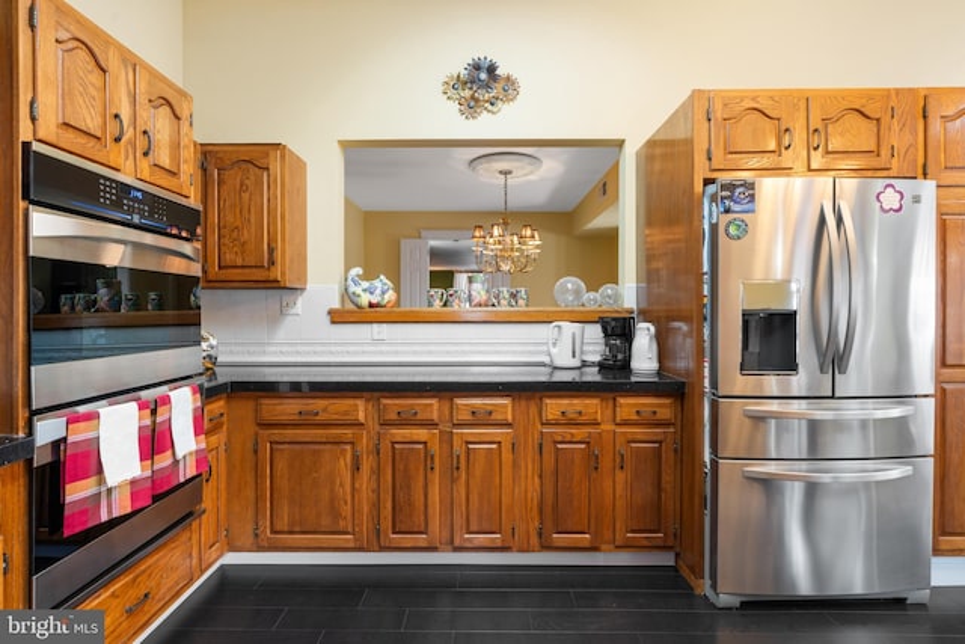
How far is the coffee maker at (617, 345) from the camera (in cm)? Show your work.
Opposite edges: (616, 316), (616, 369)
True size ≈ 28.0 cm
Size in the image = 369 − 316 = 53 px
Focal length ≈ 570 px
Depth = focal length × true size / size in the image = 570 × 28.0 / 53 = 301.1 cm
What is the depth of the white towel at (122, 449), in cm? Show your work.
Opposite edges: (118, 404), (120, 484)
True size ≈ 23.4 cm
Size in the image = √((120 − 118)² + (484 − 404)²) = 80 px
Depth = focal length × true size / size in the image = 570 × 23.4 / 80 = 166.7 cm
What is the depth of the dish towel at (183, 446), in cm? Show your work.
Opposite edges: (179, 387), (179, 484)
True size ≈ 33.0 cm
Size in the image = 484 − 387 = 97 px
Depth = focal length × true size / size in the image = 570 × 33.0 / 97 = 193.9 cm
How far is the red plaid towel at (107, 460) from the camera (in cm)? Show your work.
Opposite edges: (148, 402), (65, 537)
True size ≈ 43.5 cm
Size in the image = √((148 − 65)² + (537 − 402)²) = 158 px
Depth = focal length × true size / size in the image = 570 × 43.5 / 158 = 156.9 cm
